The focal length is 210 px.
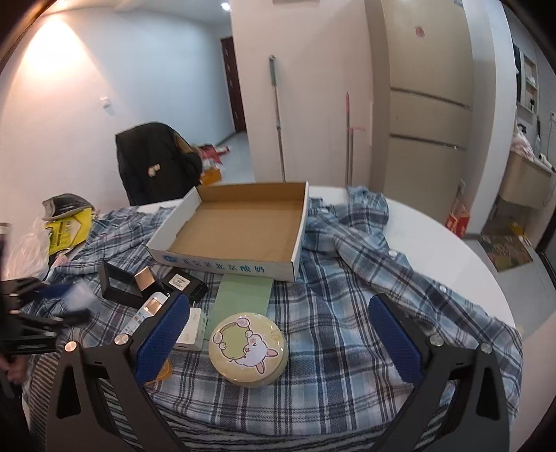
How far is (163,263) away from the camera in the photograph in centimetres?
31.8

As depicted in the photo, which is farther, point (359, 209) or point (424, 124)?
point (424, 124)

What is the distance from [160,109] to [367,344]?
2838 mm

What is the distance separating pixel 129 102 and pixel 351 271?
8.116 ft

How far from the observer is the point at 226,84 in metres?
3.447

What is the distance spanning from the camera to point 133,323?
218 millimetres

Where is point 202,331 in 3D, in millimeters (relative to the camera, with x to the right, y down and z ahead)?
(-88, 116, 222)

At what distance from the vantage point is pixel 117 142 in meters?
1.111

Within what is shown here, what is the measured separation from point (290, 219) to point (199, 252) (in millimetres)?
164

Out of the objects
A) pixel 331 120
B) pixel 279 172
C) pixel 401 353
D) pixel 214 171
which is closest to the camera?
pixel 401 353

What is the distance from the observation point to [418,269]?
267mm

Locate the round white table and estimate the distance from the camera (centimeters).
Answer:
(434, 243), 30.0 centimeters

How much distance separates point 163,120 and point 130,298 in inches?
104.54

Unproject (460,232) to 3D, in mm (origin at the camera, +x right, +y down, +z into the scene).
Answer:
(1310, 3, 1103)

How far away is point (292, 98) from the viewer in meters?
1.301

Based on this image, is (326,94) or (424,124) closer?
(424,124)

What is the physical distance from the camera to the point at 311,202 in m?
0.412

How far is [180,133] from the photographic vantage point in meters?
2.475
